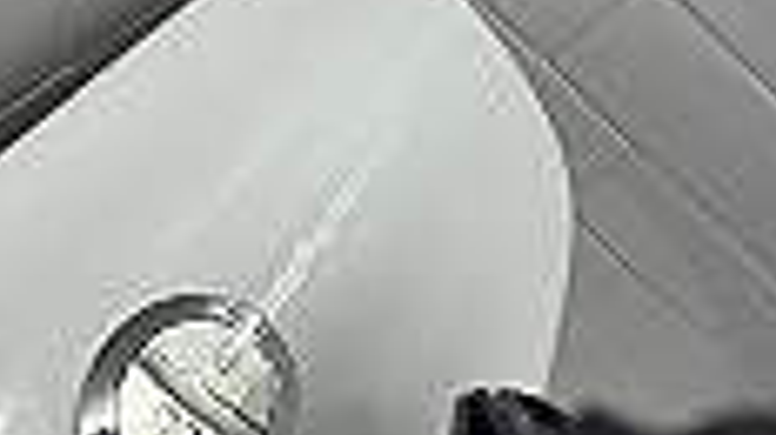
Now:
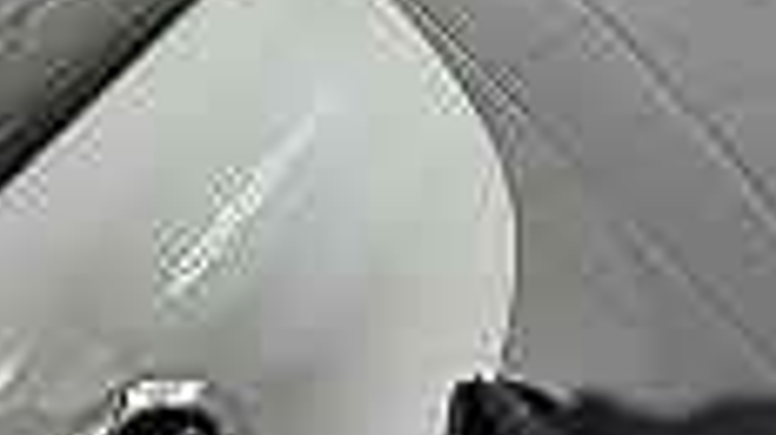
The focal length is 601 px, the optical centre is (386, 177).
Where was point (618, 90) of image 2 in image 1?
[676, 56]
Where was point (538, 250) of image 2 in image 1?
[603, 250]
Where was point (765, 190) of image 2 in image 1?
out of view
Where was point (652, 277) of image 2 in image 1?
[725, 273]
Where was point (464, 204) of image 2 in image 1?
[510, 159]
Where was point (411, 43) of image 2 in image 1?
[453, 6]
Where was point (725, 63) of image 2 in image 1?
out of view
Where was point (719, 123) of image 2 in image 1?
out of view
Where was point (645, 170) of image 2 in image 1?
[710, 146]
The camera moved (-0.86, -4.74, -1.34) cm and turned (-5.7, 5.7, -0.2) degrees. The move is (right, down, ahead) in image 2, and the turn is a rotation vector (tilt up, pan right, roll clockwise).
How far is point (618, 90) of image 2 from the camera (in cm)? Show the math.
Match in image 1: (676, 56)
Lens distortion: small
Corrected for the turn = (676, 56) rotated by (5.7, -5.7, 0.2) degrees = (612, 0)
Shift in y = 0 - 90 = -90 px
Pixels from centre = 0 - 177 = -177 px
Depth = (focal length · move down - pixels from centre · move ahead) / shift = (601 · (-4.74) - (-177) · (-1.34)) / (-90) = (-2848.74 - 237.18) / (-90) = -3085.92 / (-90) = 34.3 cm
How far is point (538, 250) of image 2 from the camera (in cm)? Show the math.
Match in image 1: (603, 250)
Lens distortion: small
Corrected for the turn = (603, 250) rotated by (5.7, -5.7, 0.2) degrees = (536, 189)
Shift in y = 189 - 250 = -61 px
Pixels from centre = 189 - 177 = 12 px
Depth = (focal length · move down - pixels from centre · move ahead) / shift = (601 · (-4.74) - 12 · (-1.34)) / (-61) = (-2848.74 - (-16.08)) / (-61) = -2832.66 / (-61) = 46.4 cm
